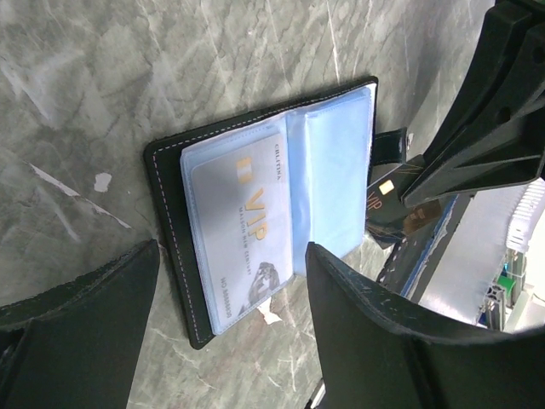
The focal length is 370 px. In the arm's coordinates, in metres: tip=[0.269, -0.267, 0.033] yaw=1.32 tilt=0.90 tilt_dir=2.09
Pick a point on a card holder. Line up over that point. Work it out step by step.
Card holder: at (162, 155)
Where the gripper would land: (207, 238)
Offset right in the picture ≈ -0.018 m
Offset up in the picture ≈ 0.038 m
Picture right, in the arm's axes = (cos(yaw), sin(yaw)) = (cos(1.32), sin(1.32)) = (0.248, 0.969)
Picture up, in the arm's axes = (-sin(yaw), cos(yaw)) = (-0.969, 0.248)
Move = offset right · picture right + offset up · picture up = -0.018 · (0.248, 0.969) + 0.038 · (-0.969, 0.248) = (-0.041, -0.008) m
New position = tip + move = (0.269, -0.267) + (-0.041, -0.008) = (0.228, -0.275) m
Distance to move = √((-0.041)² + (-0.008)²) = 0.042 m
Lined up before moving (within 0.02 m)? 0.042 ≥ 0.02, so no
